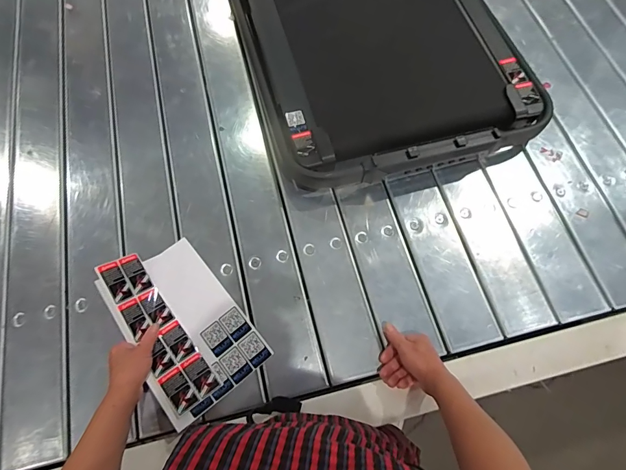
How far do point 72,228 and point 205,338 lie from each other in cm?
33.5

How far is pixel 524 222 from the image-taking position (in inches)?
27.99

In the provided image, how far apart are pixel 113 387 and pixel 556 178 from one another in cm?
86.5

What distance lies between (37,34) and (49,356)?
77.5 centimetres

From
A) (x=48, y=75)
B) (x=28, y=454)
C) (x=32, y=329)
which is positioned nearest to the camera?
(x=28, y=454)

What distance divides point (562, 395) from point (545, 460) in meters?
0.229

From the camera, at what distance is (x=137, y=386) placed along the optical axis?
51.8cm

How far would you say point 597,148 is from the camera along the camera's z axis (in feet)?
2.589

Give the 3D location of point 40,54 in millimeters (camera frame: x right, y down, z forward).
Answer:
(-641, -424, 857)

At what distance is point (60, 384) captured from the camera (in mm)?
579

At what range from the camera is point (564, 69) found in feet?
2.857

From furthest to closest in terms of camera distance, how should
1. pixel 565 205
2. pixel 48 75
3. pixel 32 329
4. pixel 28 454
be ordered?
1. pixel 48 75
2. pixel 565 205
3. pixel 32 329
4. pixel 28 454

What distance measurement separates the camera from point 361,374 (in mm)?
594

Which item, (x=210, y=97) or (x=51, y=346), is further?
(x=210, y=97)

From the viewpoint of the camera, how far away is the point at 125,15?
908mm

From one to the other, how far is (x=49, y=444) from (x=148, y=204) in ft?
1.365

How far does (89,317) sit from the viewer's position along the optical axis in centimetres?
62.4

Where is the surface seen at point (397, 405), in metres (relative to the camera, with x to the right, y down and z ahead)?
(0.131, 0.265, 0.581)

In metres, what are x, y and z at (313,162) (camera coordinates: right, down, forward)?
(-0.001, -0.131, 0.675)

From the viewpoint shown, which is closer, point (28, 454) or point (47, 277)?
point (28, 454)

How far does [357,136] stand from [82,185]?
546 mm

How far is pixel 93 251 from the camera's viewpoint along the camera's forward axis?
2.164 feet
